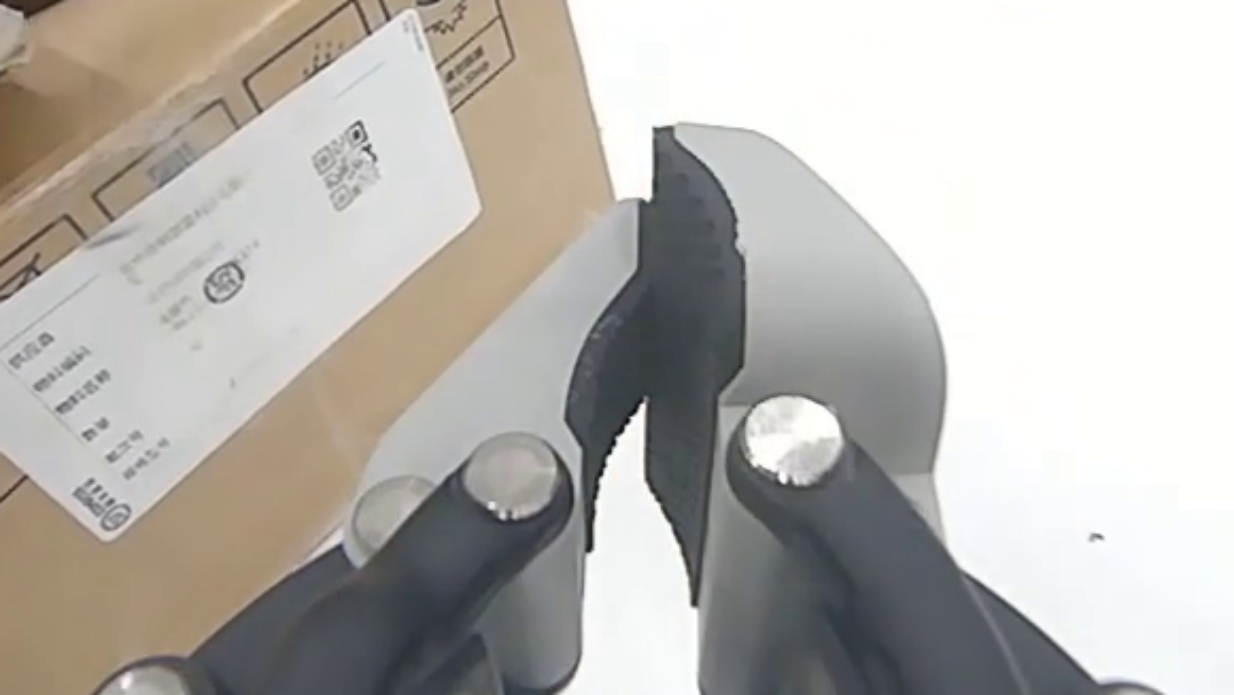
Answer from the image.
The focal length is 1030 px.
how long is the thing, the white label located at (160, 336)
about 12.6 centimetres
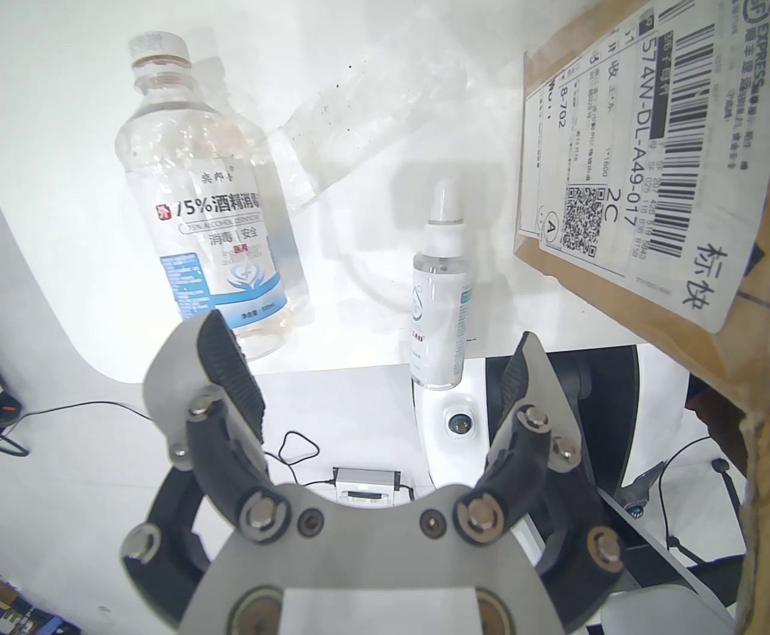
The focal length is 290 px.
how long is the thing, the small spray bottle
about 13.8 centimetres
